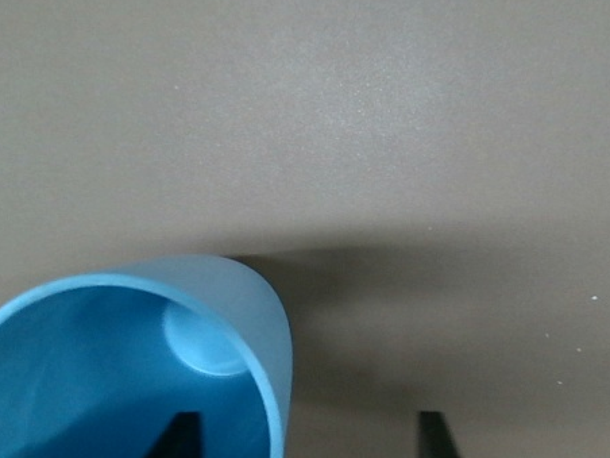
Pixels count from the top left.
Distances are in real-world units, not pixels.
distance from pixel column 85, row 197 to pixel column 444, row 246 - 149 mm
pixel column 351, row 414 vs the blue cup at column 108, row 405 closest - The blue cup at column 108, row 405
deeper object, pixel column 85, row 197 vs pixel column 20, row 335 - Pixel column 85, row 197
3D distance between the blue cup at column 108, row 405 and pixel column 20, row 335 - 53 mm
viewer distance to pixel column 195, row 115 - 213 mm
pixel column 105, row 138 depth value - 217 mm
